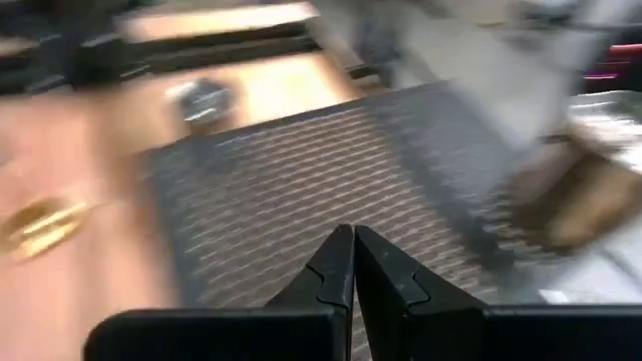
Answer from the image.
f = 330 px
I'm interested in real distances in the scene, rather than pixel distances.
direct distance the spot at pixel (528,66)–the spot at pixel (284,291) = 272.9 centimeters
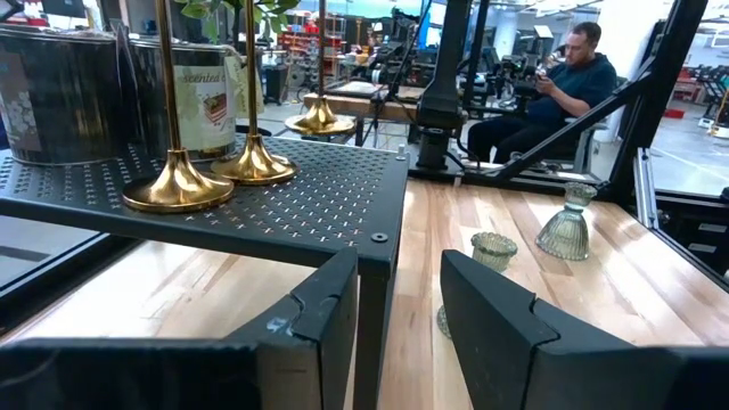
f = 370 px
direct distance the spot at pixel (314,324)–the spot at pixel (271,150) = 35.1 centimeters
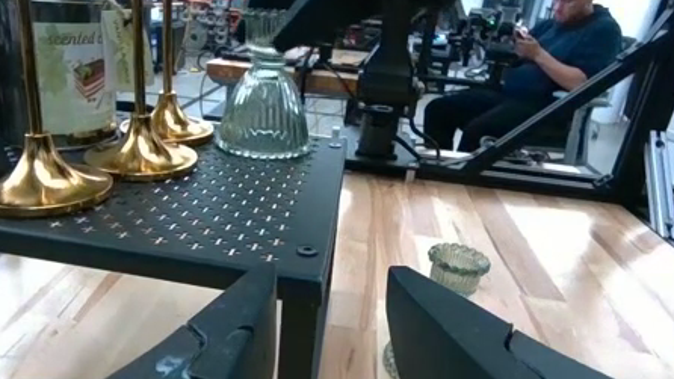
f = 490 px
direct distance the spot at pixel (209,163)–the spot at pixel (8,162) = 12.5 centimeters
